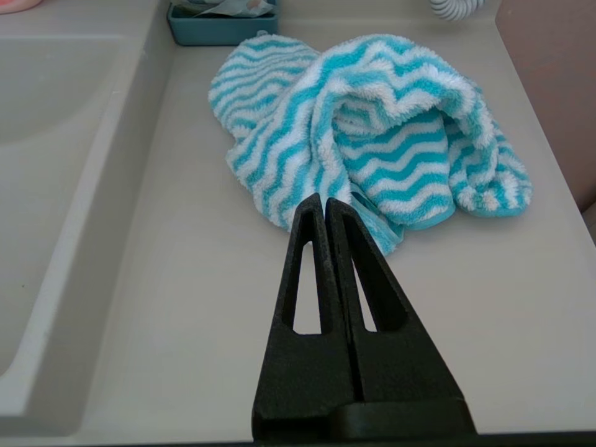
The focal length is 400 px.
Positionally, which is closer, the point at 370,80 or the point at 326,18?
the point at 370,80

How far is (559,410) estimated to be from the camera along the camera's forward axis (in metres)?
0.25

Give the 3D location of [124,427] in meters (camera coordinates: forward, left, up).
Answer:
(0.248, 0.108, -0.127)

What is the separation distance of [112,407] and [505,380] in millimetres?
253

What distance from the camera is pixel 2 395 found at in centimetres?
20.3

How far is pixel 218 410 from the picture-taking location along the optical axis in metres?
0.25

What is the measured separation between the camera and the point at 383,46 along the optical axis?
0.26 meters

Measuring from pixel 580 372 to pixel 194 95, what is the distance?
38.3cm

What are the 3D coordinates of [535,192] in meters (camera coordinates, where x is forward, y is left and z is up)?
(0.330, -0.197, 0.026)

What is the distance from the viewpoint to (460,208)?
322 millimetres

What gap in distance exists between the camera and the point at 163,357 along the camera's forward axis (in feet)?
0.88

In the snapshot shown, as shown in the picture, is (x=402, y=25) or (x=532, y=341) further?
(x=402, y=25)

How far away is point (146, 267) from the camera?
30.2cm

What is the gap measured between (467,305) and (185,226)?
0.22m

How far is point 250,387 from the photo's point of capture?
256mm

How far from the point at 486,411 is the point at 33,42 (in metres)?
0.47

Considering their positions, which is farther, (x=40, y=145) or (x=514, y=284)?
(x=40, y=145)
